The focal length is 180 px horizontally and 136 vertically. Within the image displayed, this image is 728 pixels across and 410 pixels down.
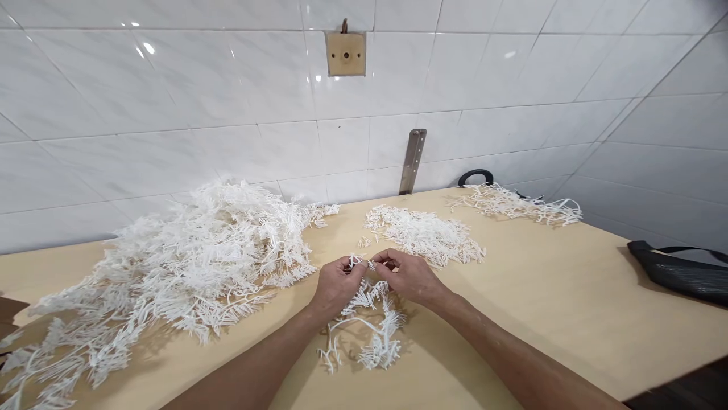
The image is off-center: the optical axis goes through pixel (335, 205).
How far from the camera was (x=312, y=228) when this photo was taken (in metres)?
0.536

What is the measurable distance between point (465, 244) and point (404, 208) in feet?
0.704

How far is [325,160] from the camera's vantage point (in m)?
0.553

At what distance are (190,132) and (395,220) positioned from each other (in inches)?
23.55

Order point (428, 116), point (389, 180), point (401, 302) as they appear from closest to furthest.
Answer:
point (401, 302), point (428, 116), point (389, 180)

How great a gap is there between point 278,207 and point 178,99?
0.363 meters

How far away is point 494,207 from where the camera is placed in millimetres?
567

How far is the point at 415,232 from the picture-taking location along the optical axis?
1.504 feet

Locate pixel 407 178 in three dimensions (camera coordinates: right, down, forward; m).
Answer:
(0.262, -0.130, 0.659)

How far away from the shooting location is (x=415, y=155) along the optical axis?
0.602 meters

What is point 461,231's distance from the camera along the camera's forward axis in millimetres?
480

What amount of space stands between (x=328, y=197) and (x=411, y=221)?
29.1 cm

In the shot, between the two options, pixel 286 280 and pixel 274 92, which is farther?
pixel 274 92

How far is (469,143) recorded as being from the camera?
634 millimetres

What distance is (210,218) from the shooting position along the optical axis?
1.366 feet

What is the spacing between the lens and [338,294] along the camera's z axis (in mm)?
283

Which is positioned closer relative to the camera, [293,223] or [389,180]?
[293,223]

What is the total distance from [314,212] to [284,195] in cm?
12.6

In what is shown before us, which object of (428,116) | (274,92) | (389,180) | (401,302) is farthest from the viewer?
(389,180)

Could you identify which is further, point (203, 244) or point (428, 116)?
point (428, 116)

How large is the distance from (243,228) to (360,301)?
316 mm

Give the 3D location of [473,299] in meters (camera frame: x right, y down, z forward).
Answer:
(0.250, 0.225, 0.327)

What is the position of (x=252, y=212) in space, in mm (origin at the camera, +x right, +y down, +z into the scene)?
(-204, 21, 440)
